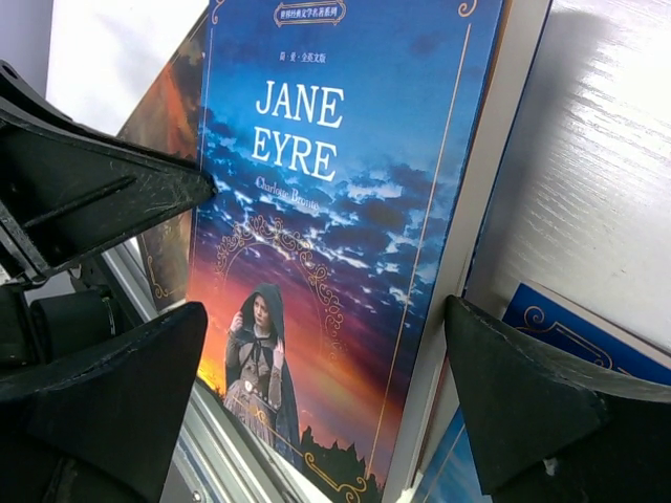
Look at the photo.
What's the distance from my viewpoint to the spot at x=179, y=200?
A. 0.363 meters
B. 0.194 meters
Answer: B
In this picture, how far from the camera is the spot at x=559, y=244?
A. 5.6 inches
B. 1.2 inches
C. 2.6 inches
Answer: A
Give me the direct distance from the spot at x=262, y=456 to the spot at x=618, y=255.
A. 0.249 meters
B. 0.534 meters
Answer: A
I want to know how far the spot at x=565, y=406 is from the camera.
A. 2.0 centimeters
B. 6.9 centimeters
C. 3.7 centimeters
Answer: B
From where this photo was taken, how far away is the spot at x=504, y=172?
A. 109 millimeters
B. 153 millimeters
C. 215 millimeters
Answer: B
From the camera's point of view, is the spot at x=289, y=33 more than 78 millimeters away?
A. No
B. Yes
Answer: B
